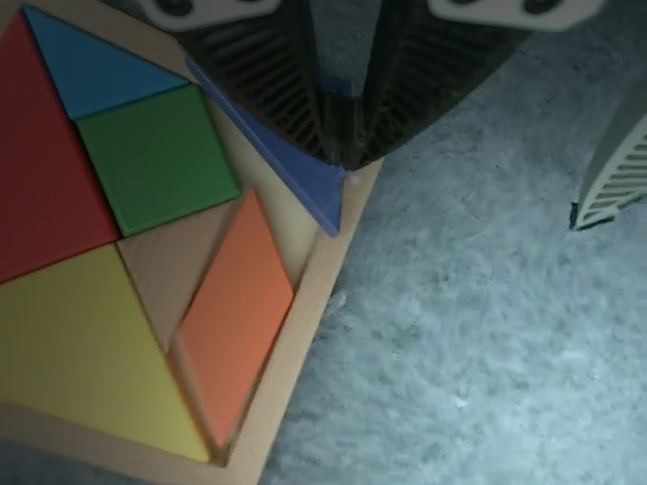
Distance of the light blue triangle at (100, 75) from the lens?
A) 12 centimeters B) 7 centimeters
A) 12 centimeters
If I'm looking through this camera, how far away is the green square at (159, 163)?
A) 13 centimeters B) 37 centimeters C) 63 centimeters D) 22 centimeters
A) 13 centimeters
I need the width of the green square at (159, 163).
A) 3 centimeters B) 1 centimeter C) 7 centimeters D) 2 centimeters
A) 3 centimeters
